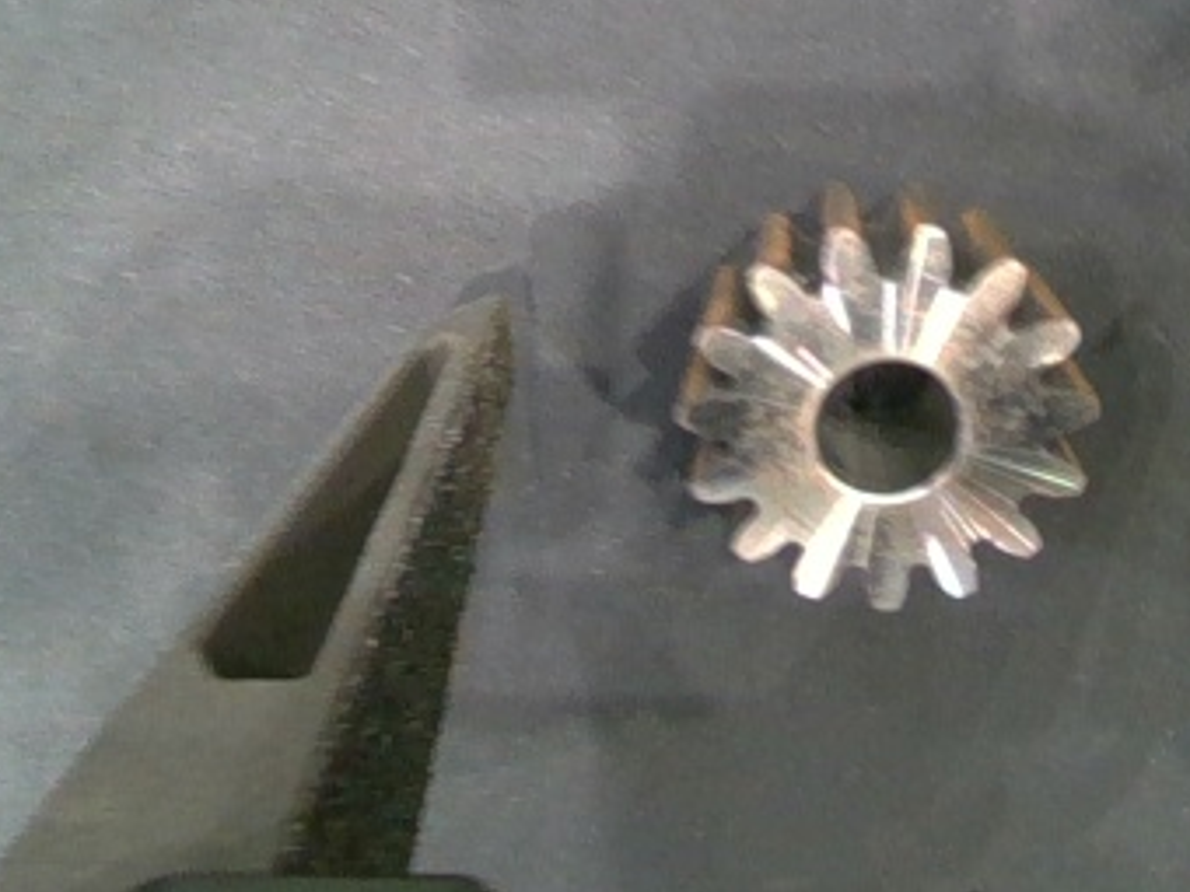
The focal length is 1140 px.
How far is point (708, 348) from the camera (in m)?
0.11
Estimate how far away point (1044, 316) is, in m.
0.11
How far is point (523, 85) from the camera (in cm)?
12.8
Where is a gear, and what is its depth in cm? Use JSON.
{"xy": [887, 404], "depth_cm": 12.1}
